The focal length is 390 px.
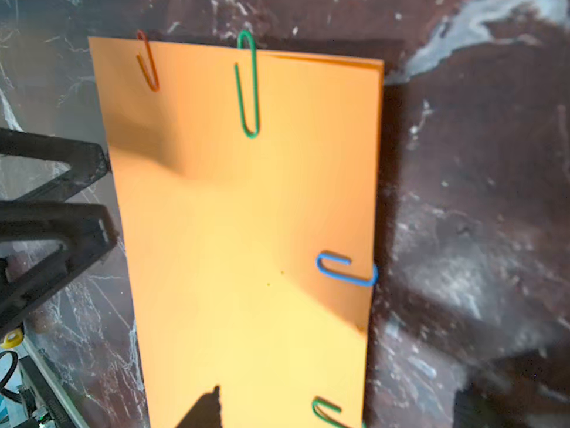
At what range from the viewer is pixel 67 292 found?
0.322 m

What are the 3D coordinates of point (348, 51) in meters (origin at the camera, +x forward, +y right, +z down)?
(0.092, 0.016, -0.036)

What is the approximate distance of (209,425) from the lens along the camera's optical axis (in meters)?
0.092

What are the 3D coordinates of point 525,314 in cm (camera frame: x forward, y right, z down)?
(7.8, 5.1, 2.0)

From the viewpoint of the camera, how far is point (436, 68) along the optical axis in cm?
7.8

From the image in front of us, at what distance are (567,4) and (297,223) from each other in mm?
79

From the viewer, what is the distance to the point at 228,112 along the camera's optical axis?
125mm

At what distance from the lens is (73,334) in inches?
13.35

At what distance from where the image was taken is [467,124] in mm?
76

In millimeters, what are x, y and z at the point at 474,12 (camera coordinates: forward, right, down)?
(69, 36, -36)

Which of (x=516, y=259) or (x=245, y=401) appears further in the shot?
(x=245, y=401)

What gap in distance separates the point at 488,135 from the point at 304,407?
0.105 metres

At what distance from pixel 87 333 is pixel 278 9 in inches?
11.03

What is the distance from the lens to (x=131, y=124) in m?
0.174

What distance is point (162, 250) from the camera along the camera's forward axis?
0.602ft

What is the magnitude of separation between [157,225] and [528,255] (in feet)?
0.485

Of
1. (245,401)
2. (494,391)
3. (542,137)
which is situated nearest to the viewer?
(542,137)

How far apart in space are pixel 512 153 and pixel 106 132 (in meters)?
0.176

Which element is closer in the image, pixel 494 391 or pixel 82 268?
pixel 494 391

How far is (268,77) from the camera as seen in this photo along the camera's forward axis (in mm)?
108

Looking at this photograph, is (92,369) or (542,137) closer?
(542,137)

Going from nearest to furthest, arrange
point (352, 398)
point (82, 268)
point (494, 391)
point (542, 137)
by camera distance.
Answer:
point (542, 137)
point (494, 391)
point (352, 398)
point (82, 268)
